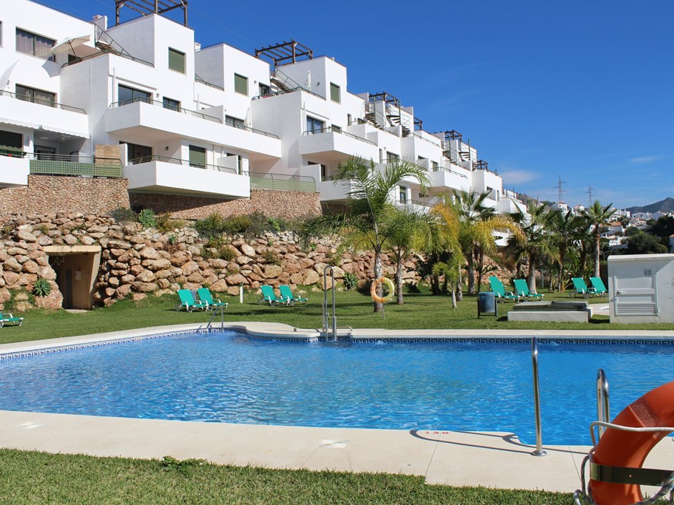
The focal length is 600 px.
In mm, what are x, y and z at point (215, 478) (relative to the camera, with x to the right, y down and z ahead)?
(-961, 1787, 4791)

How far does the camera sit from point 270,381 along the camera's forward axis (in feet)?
34.3

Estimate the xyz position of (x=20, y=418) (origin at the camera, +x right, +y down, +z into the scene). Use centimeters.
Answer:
(-369, 194, 705)

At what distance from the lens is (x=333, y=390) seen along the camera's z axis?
969cm

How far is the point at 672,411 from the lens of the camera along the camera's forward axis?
9.58ft

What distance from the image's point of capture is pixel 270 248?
2894 cm

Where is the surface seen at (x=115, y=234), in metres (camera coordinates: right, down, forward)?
(-9.08, -0.76, 24.75)

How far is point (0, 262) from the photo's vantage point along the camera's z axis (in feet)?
70.8

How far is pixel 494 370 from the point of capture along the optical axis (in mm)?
11042

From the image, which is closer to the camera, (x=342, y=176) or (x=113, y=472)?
(x=113, y=472)

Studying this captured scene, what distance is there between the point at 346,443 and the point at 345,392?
384 cm

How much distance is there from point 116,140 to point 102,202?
11.6 ft

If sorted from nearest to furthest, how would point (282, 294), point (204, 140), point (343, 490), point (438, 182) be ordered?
point (343, 490) < point (282, 294) < point (204, 140) < point (438, 182)

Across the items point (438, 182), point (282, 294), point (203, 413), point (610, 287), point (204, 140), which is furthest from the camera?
point (438, 182)

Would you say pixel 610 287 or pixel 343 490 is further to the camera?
pixel 610 287

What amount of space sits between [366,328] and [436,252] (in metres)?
15.6

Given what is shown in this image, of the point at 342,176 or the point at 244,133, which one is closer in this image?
the point at 342,176

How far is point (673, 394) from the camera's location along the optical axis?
116 inches

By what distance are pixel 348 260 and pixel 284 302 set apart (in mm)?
7601

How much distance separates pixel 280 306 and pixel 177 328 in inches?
304

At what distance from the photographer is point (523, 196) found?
6521 cm

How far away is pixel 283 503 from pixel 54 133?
1043 inches

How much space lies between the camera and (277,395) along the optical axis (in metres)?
9.35
